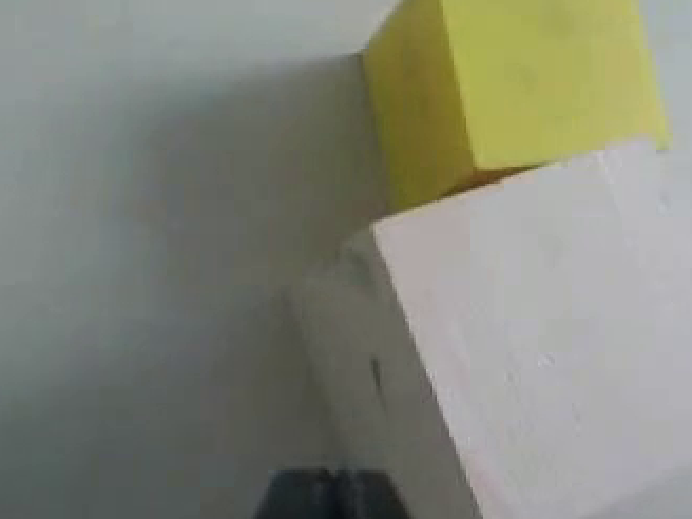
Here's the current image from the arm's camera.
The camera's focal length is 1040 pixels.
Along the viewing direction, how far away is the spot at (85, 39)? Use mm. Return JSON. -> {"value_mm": 304}
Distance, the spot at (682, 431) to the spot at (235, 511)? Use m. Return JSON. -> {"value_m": 0.121}
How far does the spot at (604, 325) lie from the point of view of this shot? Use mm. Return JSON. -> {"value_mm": 246}
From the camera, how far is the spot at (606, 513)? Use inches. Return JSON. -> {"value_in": 12.8}
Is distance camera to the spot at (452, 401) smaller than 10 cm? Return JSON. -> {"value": false}
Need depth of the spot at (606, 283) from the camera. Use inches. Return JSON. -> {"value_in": 9.8}
